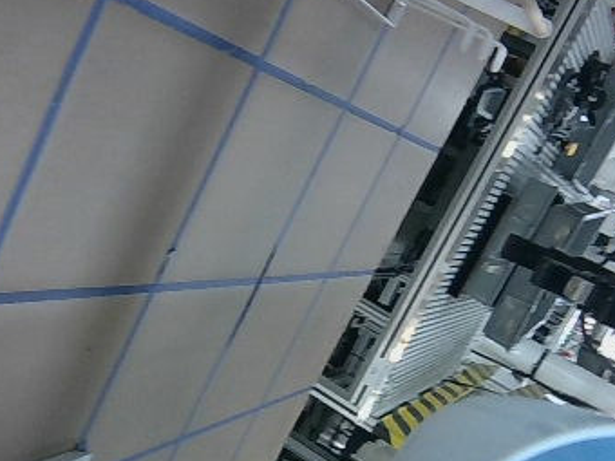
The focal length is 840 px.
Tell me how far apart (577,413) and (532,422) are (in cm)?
1.3

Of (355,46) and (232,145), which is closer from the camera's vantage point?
(232,145)

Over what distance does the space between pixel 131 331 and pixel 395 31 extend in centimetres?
51.7

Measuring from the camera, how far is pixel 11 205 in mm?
620

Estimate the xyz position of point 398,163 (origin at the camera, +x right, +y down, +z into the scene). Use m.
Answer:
(0.151, -0.110, 1.394)

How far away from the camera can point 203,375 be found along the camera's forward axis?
1.114m

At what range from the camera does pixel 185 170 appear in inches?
32.08

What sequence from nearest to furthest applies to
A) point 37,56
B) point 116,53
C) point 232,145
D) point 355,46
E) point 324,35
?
point 37,56
point 116,53
point 232,145
point 324,35
point 355,46

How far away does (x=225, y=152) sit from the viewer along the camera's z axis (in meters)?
0.866

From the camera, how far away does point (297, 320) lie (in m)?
1.352

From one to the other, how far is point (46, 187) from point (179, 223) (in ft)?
0.735

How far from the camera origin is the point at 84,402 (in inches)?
34.19

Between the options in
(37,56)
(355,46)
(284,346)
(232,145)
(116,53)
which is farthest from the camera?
(284,346)

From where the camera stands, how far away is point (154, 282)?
0.871 meters

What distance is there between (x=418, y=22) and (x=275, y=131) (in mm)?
325

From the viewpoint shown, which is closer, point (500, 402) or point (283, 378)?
point (500, 402)

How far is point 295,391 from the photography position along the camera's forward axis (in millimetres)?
1544

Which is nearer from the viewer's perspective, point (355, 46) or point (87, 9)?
point (87, 9)

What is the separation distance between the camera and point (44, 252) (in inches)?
26.93

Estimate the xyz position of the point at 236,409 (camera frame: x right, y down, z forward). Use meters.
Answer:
(-0.113, 0.283, 1.307)

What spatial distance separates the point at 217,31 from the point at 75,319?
0.949 feet

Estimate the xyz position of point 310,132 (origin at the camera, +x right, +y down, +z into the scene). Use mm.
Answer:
(3, -117, 1026)
